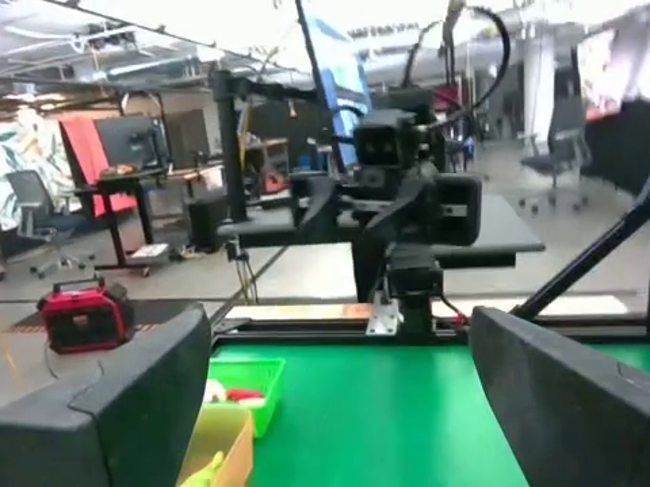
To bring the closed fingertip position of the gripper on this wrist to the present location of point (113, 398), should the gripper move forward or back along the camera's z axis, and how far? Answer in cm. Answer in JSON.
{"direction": "back", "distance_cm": 4.9}

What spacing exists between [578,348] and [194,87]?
18.296 feet

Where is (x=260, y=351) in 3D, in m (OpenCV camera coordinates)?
(-0.116, 0.192, 0.777)

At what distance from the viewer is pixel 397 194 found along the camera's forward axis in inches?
16.14

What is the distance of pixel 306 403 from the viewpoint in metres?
0.616

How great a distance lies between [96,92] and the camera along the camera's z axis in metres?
5.046

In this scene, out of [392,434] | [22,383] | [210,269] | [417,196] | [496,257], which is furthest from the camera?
[210,269]

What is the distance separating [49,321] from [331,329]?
8.367 feet

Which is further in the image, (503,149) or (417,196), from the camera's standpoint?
(503,149)

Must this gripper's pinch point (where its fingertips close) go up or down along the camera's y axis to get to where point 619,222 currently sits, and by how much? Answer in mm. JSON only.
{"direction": "up", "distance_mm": 50}

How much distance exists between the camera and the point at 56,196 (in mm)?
4657

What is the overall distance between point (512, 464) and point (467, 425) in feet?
0.240

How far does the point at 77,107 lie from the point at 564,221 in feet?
17.445

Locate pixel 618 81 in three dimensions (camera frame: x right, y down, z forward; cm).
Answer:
(257.7, -142.6, 397.4)

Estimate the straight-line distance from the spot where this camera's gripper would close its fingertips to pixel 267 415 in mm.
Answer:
494

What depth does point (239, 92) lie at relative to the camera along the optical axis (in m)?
1.112

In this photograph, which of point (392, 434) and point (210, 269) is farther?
point (210, 269)

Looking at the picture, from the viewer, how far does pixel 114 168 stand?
375.1 cm

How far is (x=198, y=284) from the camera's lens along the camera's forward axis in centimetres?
354.4

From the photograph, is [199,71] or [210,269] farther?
[199,71]

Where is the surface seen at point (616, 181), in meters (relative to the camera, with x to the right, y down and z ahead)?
(2.652, -0.561, 4.103)

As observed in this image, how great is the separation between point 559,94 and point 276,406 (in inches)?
180.72

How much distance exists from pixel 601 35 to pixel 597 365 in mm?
4960

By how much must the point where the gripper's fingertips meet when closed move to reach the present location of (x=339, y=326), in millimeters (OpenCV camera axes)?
(21, 133, 701)

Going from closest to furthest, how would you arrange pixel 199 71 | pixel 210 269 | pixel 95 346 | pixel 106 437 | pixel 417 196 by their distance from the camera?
pixel 106 437, pixel 417 196, pixel 95 346, pixel 210 269, pixel 199 71

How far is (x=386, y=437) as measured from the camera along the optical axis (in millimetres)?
534

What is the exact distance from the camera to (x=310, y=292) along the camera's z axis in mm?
3122
